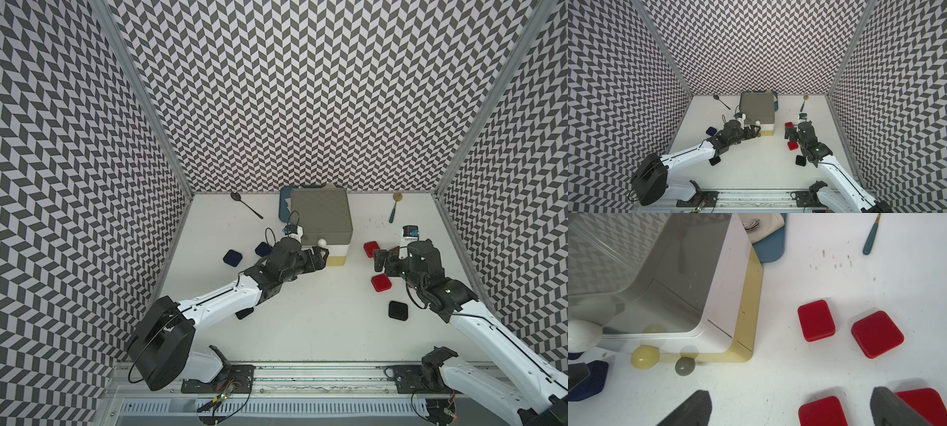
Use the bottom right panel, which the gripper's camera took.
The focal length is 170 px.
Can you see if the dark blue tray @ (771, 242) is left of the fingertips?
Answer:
Yes.
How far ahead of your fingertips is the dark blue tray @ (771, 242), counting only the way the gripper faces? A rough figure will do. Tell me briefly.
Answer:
372mm more.
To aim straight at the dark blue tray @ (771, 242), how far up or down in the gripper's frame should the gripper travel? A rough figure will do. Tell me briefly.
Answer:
Around 11mm up, I think.
